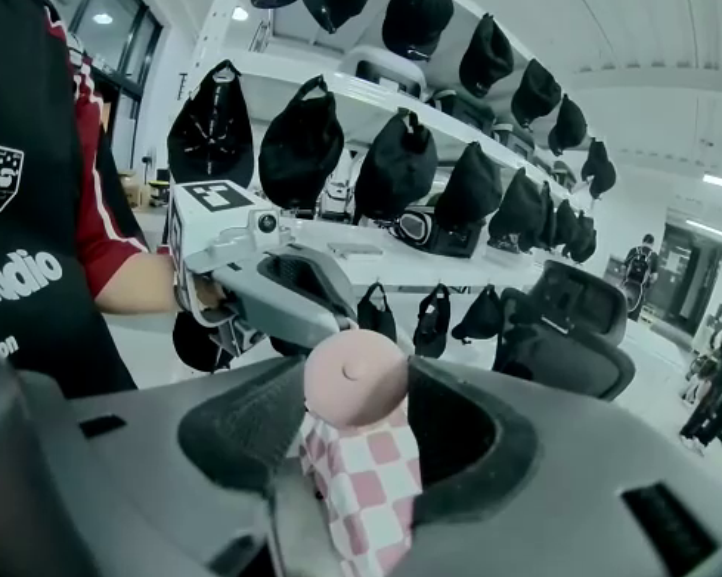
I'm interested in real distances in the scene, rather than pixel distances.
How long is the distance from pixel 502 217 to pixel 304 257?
0.68 meters

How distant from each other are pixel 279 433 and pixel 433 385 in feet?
0.23

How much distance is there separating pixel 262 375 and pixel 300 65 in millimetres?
505

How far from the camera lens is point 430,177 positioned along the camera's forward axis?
1.319 ft

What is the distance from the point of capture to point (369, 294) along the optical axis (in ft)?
1.84

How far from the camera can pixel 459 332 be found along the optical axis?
80.8cm

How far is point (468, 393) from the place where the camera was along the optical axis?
7.4cm

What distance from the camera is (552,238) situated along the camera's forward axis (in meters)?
0.70

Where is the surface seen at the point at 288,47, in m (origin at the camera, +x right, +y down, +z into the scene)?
(-0.313, -1.015, 0.590)

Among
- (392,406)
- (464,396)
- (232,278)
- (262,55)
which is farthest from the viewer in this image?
(262,55)

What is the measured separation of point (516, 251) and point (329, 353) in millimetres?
1752

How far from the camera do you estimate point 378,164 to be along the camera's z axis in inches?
15.16

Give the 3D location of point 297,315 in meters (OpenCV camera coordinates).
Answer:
(-0.035, 0.015, 0.123)

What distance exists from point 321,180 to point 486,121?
0.76 metres

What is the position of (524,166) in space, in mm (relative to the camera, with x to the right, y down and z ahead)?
(566, -394, 584)

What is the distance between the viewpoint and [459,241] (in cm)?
84.7

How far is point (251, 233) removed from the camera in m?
0.17

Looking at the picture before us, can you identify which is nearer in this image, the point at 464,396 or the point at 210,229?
the point at 464,396

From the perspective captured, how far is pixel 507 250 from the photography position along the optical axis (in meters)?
1.42

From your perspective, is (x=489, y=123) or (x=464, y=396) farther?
(x=489, y=123)

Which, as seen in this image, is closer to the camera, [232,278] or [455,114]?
[232,278]

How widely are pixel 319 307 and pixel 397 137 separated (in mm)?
427

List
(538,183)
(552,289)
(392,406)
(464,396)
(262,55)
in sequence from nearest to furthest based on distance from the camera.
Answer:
(464,396), (392,406), (262,55), (552,289), (538,183)
